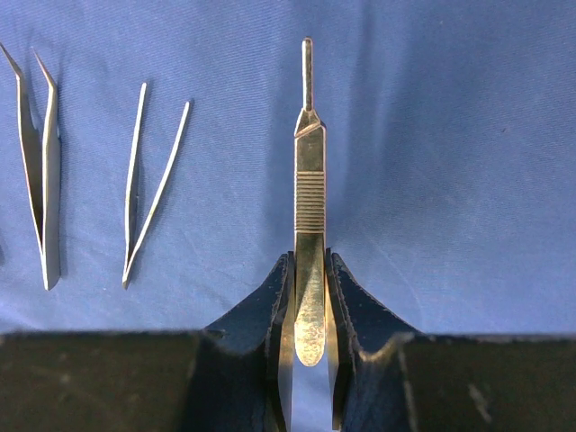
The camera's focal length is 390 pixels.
The scalpel handle at 310,199 or the tweezers at 130,189, farther from camera? the tweezers
Depth to point 125,116, please. approximately 14 centimetres
camera to point 244,129 distance pls approximately 13 centimetres
From this vantage point, how far off is point 273,173? approximately 14 centimetres
how much further is point 302,275 than point 186,373 from the cam approximately 9 centimetres
